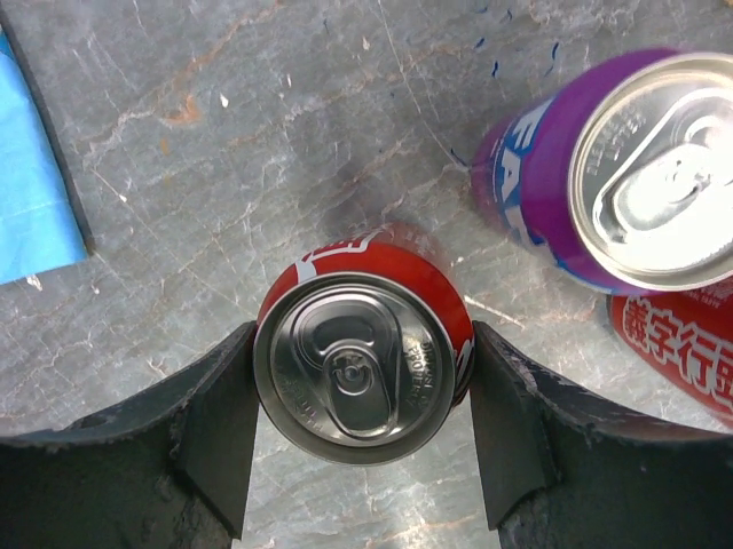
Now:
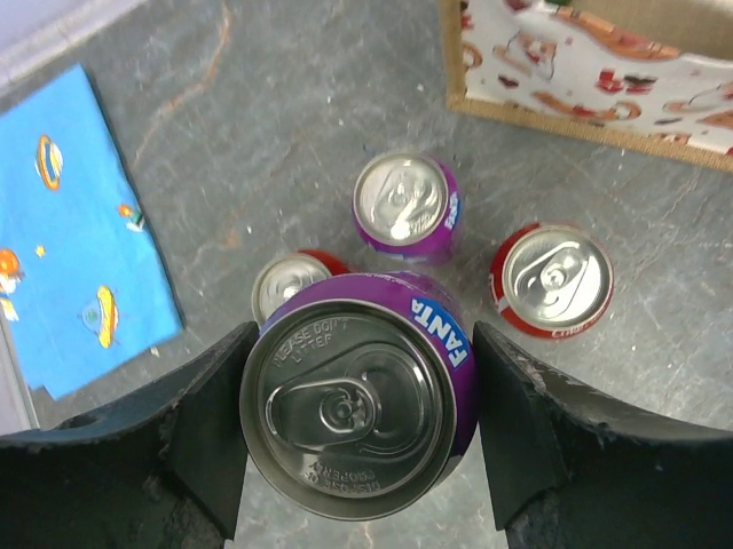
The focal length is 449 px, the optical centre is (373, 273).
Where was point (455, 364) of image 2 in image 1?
moved
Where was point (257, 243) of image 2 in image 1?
[237, 129]
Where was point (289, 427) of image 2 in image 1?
moved
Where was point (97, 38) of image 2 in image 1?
out of view
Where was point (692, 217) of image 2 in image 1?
out of view
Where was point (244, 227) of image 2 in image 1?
[215, 92]
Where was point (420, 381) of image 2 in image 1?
moved
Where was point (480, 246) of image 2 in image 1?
hidden
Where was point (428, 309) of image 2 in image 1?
moved
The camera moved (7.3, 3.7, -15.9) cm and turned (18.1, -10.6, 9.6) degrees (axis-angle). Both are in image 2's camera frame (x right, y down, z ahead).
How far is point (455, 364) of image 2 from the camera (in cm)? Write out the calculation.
Same point in image 1: it moved, so can't triangulate
Depth ≈ 11.0 cm
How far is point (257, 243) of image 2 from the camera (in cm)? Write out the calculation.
Same point in image 1: (237, 129)
Lens distortion: small
With the camera's turn undone = (237, 129) rotated by (-18.1, 10.6, -9.6) degrees = (319, 294)
Shift in x = 319 − 257 = 62 px
Pixels from centre = 319 − 373 = -54 px
Depth = (focal length × move right − pixels from centre × move ahead) ÷ shift = (449 × 7.3 − (-54) × (-15.9)) ÷ 62 = (3277.7 − 858.6) ÷ 62 = 2419.1 ÷ 62 = 39.0 cm
